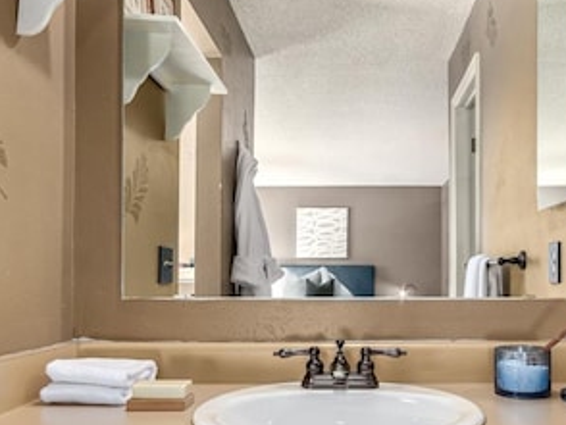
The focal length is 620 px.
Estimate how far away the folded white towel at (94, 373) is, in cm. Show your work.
Opposite edges: (44, 371), (158, 371)
Actual size ≈ 20.8 cm
Size in the image = 158 − 44 = 114 px
Depth = focal length × actual size / size in the image = 620 × 20.8 / 114 = 113.1 cm
